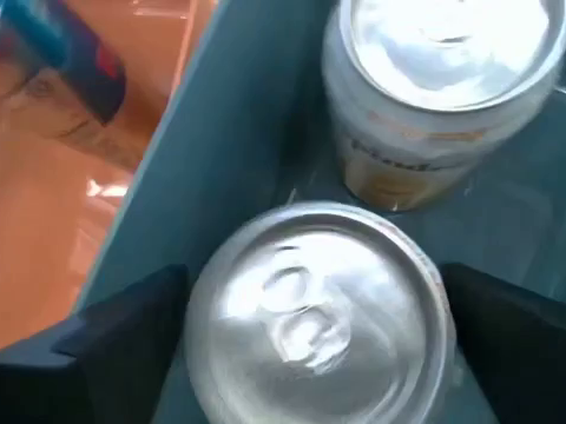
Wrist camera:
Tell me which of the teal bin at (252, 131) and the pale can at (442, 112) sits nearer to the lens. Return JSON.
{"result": "pale can"}
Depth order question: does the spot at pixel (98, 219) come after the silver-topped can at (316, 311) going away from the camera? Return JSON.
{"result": true}
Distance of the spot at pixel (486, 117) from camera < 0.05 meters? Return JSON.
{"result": false}
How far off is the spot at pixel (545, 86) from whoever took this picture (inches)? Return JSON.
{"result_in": 3.9}
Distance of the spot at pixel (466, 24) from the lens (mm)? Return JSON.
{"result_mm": 99}
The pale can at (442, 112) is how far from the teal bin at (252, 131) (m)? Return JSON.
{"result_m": 0.079}
